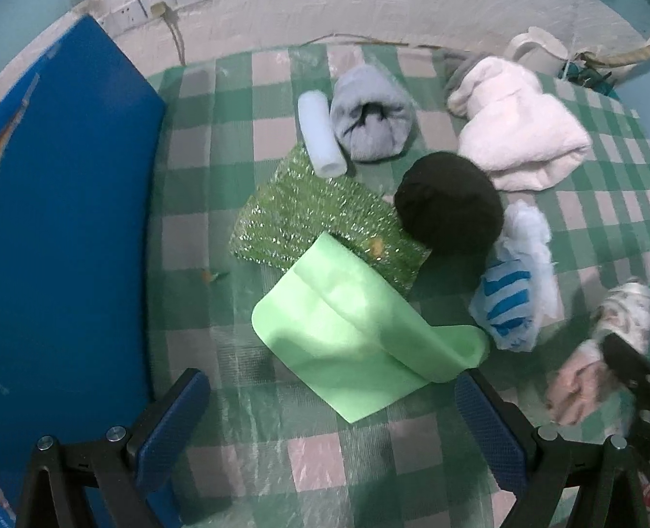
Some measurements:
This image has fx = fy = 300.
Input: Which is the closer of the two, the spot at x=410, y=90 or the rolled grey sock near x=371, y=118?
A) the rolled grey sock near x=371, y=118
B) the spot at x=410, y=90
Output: A
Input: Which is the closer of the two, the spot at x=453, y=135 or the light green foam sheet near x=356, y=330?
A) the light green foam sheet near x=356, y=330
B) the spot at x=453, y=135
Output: A
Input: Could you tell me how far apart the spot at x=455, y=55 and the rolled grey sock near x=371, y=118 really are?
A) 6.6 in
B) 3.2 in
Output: B
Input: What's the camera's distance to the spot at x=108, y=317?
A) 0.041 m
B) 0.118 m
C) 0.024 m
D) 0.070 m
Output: B
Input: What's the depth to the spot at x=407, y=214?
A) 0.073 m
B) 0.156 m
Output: B
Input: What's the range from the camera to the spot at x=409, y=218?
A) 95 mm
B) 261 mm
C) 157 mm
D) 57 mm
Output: C
